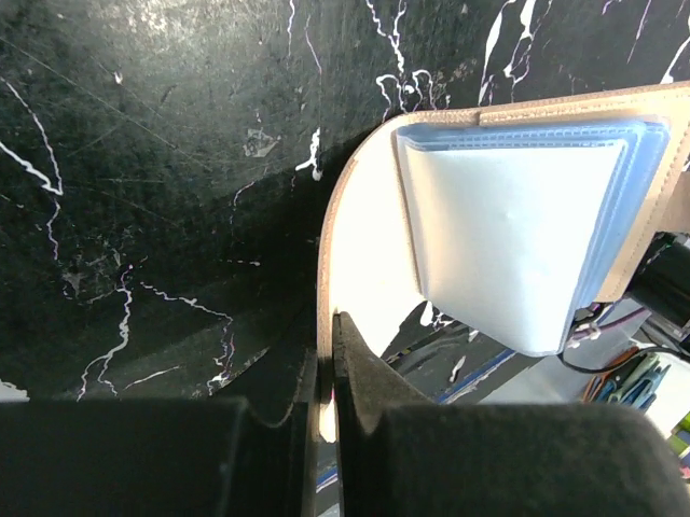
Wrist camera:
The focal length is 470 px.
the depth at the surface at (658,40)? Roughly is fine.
21 centimeters
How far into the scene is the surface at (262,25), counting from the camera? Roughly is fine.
10 centimeters
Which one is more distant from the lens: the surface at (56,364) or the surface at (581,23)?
the surface at (581,23)
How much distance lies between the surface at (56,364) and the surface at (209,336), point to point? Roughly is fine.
4 centimeters
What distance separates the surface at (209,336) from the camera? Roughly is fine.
15 centimeters
